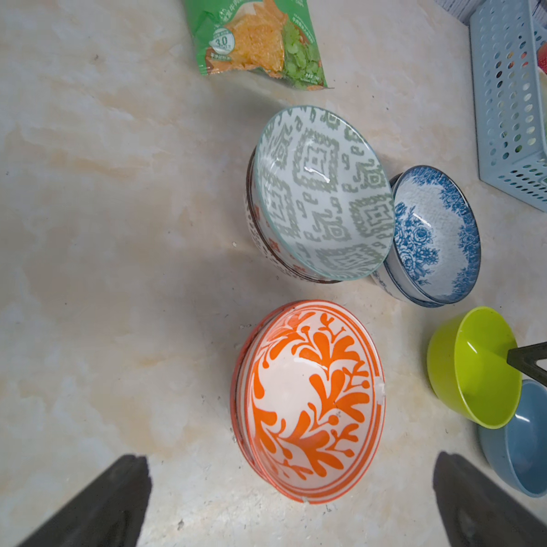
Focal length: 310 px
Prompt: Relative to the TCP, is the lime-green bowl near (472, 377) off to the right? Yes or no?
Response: Yes

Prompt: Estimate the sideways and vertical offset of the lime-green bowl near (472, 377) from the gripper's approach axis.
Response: Right: 21.6 cm and down: 15.1 cm

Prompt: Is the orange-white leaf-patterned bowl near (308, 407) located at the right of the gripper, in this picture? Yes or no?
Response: Yes

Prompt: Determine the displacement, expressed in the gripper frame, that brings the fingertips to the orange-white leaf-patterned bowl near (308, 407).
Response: Right: 2.4 cm, down: 9.8 cm and forward: 11.0 cm

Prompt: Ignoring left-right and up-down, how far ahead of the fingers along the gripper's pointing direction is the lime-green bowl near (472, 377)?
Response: 19.7 cm

